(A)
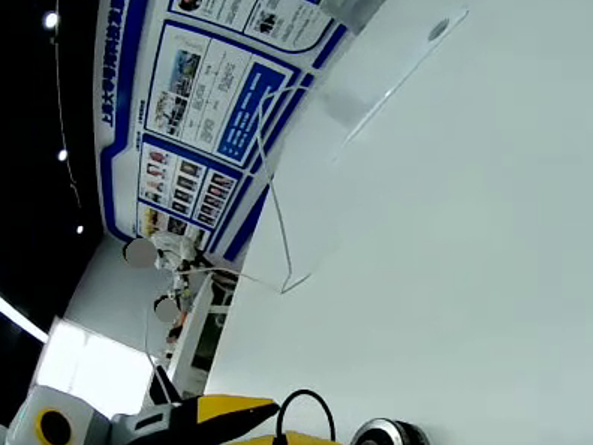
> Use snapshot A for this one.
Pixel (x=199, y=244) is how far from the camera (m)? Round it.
~4.1 metres.
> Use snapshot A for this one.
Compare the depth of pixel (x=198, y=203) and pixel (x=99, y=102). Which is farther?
Pixel (x=198, y=203).
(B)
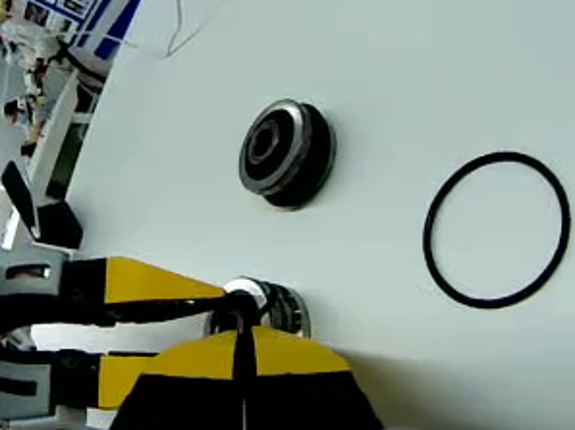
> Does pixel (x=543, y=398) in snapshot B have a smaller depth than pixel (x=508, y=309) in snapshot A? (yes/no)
Yes.
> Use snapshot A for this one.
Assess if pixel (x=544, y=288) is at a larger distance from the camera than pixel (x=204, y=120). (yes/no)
No.
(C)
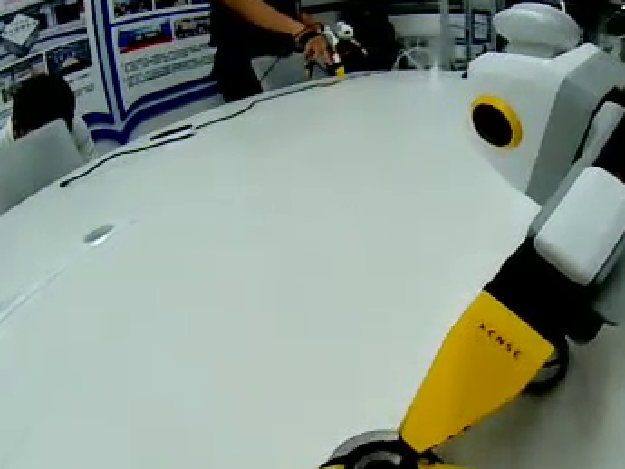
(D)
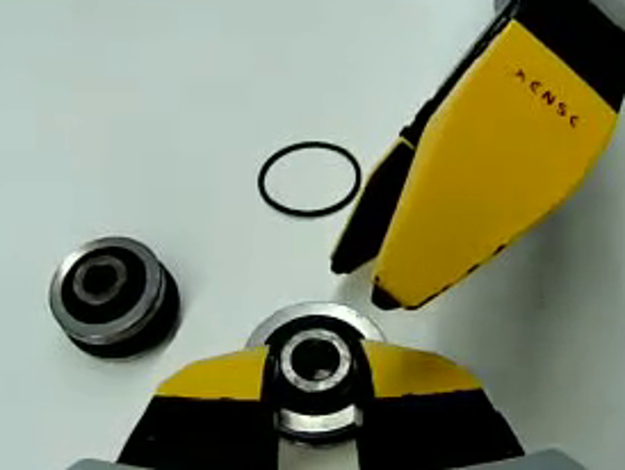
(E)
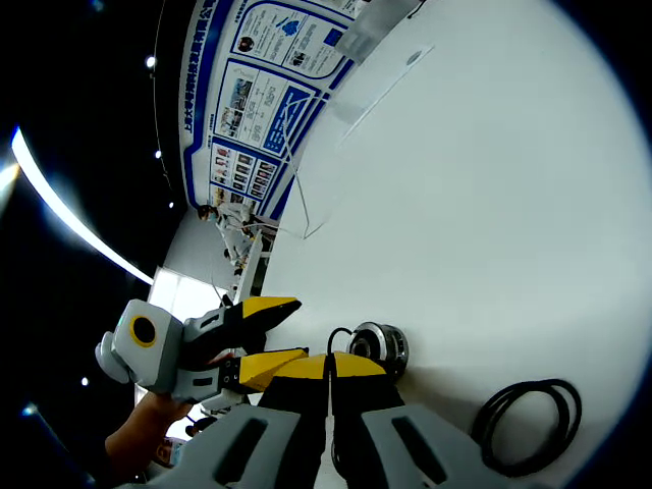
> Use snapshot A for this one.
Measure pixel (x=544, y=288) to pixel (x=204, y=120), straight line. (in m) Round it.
~2.8 metres.
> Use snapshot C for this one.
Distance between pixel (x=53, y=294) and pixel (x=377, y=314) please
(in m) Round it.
~0.3 metres.
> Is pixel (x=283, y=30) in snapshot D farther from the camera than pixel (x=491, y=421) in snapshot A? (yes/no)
Yes.
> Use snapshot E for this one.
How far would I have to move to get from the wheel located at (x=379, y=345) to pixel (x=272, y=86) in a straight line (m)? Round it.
~2.4 metres.
